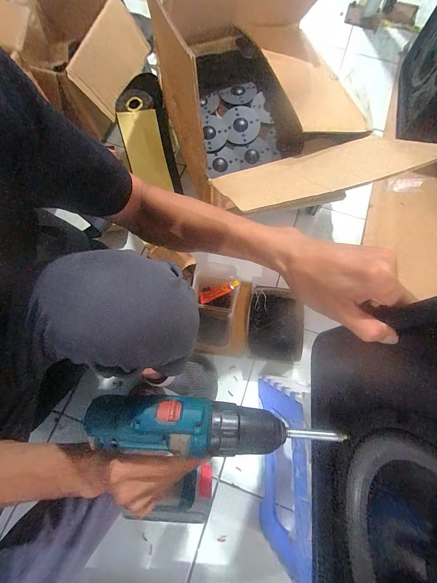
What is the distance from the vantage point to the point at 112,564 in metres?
0.497

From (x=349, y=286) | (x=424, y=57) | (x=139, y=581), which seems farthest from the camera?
(x=424, y=57)

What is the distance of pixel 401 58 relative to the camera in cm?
95.9

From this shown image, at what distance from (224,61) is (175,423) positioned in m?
0.857

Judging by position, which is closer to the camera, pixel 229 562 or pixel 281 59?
pixel 229 562

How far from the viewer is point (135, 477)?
0.225m

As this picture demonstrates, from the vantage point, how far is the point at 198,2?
683mm

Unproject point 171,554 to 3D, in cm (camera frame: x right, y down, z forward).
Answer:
(-9.8, 55.8, 51.2)

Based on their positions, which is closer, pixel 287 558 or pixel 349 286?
pixel 349 286

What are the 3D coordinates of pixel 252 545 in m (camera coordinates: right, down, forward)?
(0.073, 0.535, 0.509)

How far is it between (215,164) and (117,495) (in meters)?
0.606

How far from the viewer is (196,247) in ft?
1.036

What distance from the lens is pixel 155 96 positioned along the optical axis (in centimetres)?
71.5

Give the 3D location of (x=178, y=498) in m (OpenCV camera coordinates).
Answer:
(-0.050, 0.258, 0.302)

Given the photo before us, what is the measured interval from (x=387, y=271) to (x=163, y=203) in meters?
0.256

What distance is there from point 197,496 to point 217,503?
30.5cm

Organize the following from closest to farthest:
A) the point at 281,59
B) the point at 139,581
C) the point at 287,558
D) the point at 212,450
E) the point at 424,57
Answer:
the point at 212,450 → the point at 287,558 → the point at 139,581 → the point at 281,59 → the point at 424,57

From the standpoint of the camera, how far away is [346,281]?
194mm

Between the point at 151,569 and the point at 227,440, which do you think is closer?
the point at 227,440

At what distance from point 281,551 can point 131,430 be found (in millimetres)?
423

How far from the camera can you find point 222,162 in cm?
57.3

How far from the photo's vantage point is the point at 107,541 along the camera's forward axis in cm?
50.3

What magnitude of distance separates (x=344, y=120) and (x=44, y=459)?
0.914 meters
